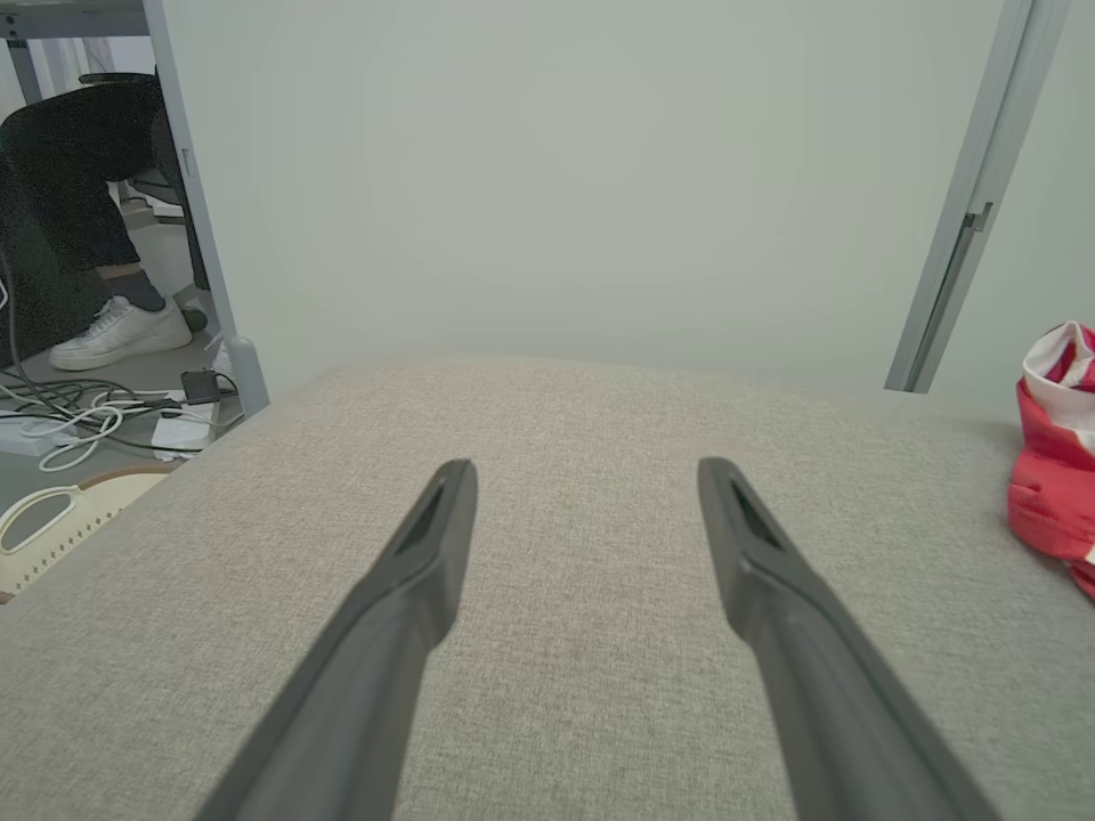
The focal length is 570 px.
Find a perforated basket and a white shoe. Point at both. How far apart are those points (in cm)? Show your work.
Perforated basket: at (40, 537), depth ~ 69.5 cm
White shoe: at (116, 332), depth ~ 133.2 cm
Offset across the image ~ 56.2 cm
Depth offset = 133.2 - 69.5 = 63.7 cm
Straight-line distance = sqrt(offset across the image**2 + depth offset**2) = sqrt(56.2**2 + 63.7**2) = 84.9 cm
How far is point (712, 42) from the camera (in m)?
0.619
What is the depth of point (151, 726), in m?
0.204
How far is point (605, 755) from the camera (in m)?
0.199
